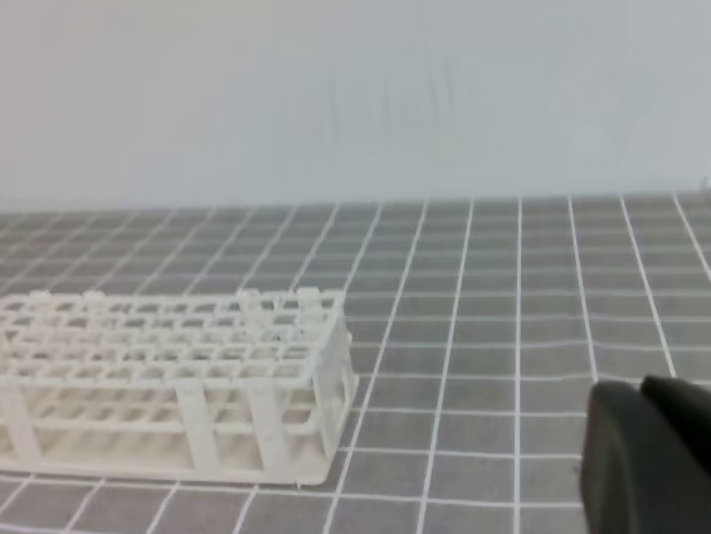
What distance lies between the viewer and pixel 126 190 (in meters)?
0.875

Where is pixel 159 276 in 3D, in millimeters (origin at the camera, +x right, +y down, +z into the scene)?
(-180, 9, 702)

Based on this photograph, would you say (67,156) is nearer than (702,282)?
No

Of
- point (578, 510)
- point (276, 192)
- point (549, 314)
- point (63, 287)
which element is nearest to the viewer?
point (578, 510)

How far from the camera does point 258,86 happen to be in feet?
2.579

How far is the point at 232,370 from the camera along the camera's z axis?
16.51 inches

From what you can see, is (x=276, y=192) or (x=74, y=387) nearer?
(x=74, y=387)

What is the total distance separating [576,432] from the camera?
0.435m

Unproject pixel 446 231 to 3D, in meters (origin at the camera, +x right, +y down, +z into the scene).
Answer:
(0.086, -0.034, 0.725)

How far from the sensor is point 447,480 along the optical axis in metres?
0.411

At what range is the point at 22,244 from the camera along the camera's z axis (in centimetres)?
81.4

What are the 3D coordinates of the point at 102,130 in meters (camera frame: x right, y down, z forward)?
(-0.278, -0.150, 0.845)

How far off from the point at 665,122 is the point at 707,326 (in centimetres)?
27.6

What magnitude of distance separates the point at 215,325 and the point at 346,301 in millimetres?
164

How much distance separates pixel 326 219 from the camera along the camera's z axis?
2.576ft

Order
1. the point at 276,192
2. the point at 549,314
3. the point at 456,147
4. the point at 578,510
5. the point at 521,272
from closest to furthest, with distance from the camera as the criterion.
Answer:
1. the point at 578,510
2. the point at 549,314
3. the point at 521,272
4. the point at 456,147
5. the point at 276,192

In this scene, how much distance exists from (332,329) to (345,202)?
15.61 inches

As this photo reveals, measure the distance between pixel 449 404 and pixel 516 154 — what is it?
1.213 ft

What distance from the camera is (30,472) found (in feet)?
1.494

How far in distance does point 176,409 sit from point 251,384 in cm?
6.4

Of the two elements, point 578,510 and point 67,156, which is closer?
point 578,510

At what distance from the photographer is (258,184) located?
840 mm

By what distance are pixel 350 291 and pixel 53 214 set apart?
0.444 metres
